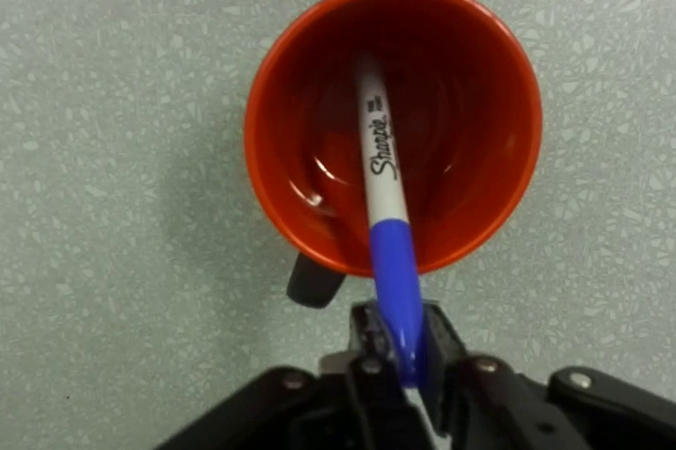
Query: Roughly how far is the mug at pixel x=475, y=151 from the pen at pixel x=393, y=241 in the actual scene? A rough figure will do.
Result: 0.05 meters
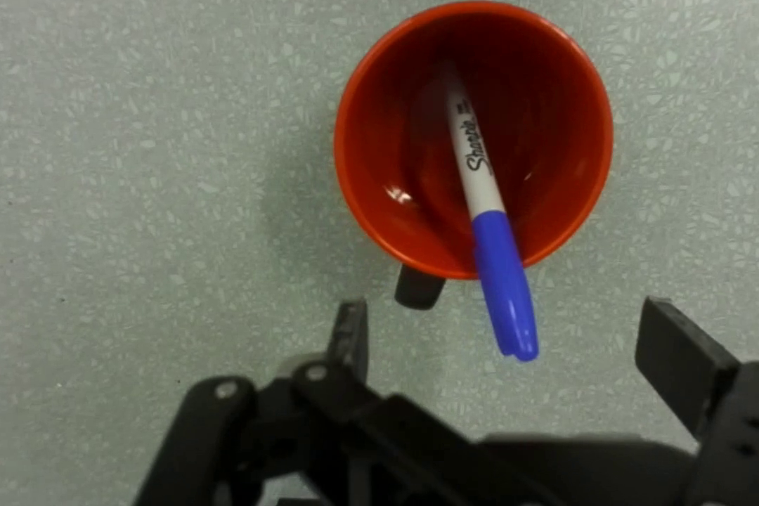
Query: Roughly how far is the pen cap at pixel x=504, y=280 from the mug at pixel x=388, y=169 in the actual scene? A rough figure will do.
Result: 0.09 meters
